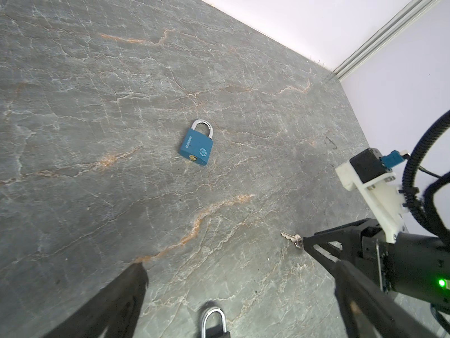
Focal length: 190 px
The photo shows the blue padlock at pixel (197, 143), relative to the silver key at pixel (295, 238), on the left.
Measured against the silver shackle at pixel (197, 121), the silver key at pixel (295, 238) falls to the right in the image.
The silver shackle at pixel (197, 121) is the target; the vertical direction the silver key at pixel (295, 238) needs to travel in the image is up.
Toward the silver key at pixel (295, 238), the blue padlock at pixel (197, 143) must move in the image in this vertical direction: down.
